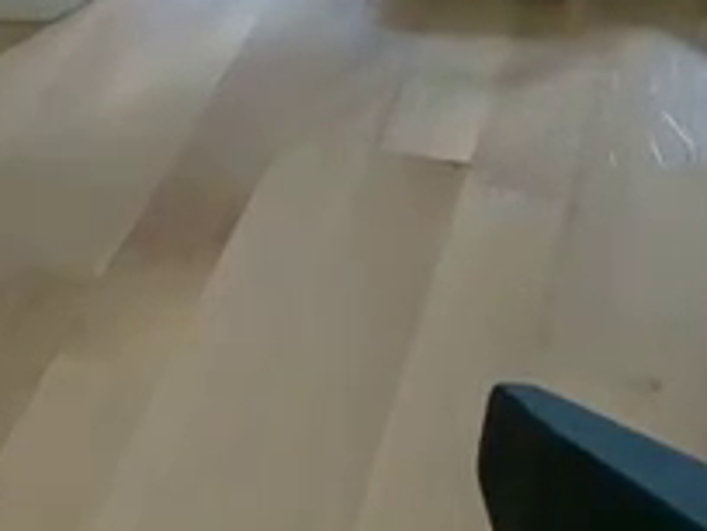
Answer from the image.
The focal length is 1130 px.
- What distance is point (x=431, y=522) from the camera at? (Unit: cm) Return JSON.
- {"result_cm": 41.9}
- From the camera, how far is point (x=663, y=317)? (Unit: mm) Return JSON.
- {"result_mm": 500}
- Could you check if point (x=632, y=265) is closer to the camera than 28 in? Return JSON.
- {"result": true}
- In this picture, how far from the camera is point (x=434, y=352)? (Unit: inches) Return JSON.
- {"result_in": 19.0}
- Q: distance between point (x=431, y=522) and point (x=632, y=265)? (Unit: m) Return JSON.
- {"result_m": 0.165}
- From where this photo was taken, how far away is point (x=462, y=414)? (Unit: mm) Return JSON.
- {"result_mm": 457}
